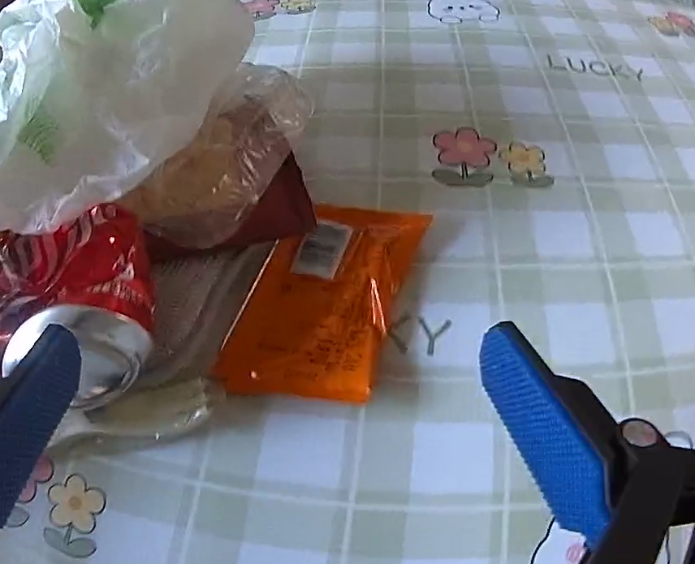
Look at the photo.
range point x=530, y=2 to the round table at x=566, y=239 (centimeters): 30
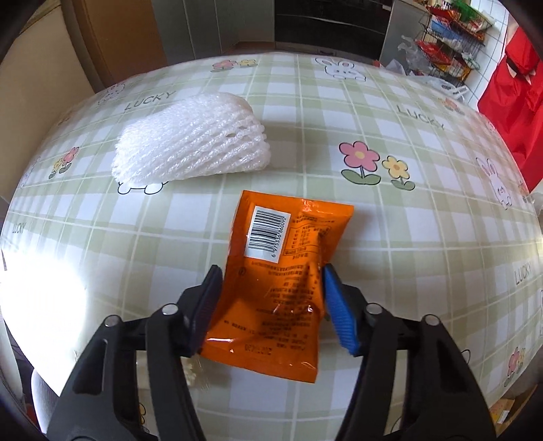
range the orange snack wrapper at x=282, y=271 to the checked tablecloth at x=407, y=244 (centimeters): 10
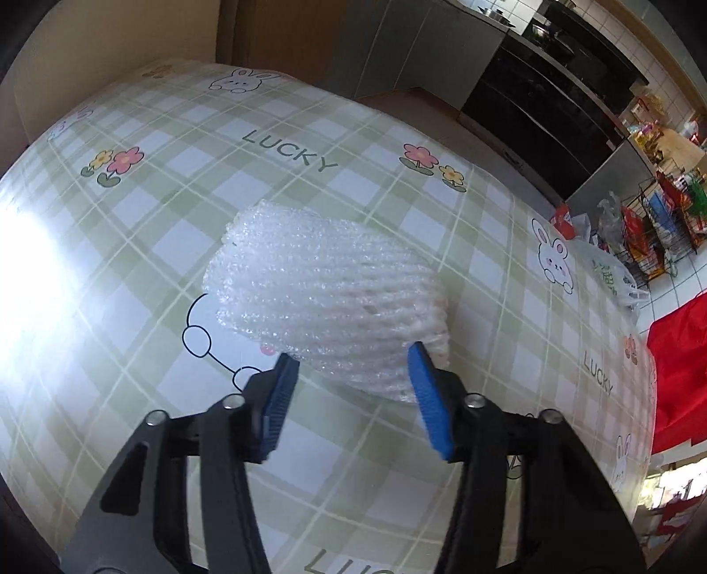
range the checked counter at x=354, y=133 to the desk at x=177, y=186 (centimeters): 18
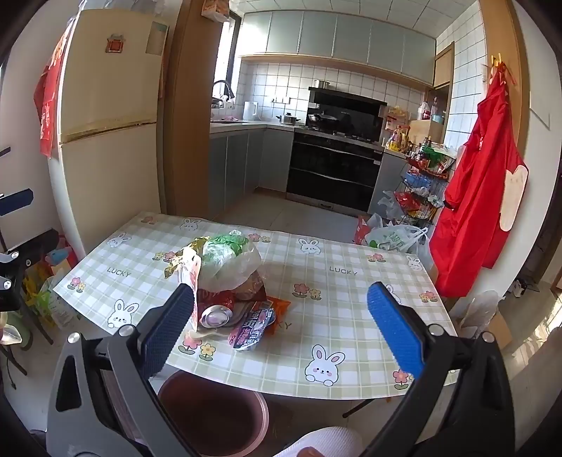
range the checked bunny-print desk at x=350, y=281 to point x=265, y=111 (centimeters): 257
